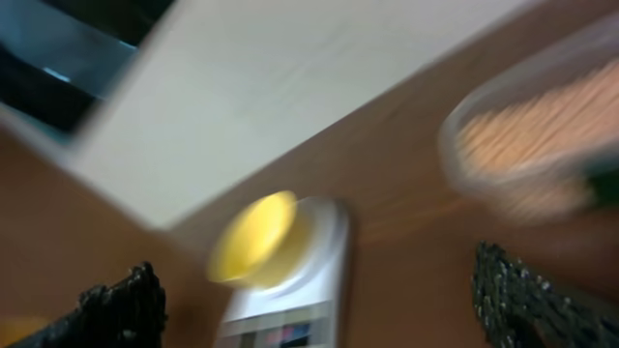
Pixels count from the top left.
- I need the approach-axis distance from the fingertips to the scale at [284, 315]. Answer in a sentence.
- In the gripper's forward direction, the gap from the tips to the scale at [284, 315] measures 0.157 metres.
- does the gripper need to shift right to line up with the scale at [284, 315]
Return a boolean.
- False
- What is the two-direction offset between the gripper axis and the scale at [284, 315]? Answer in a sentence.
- The alignment correction needed for the scale at [284, 315] in gripper coordinates is 0.023 metres left and 0.193 metres down.
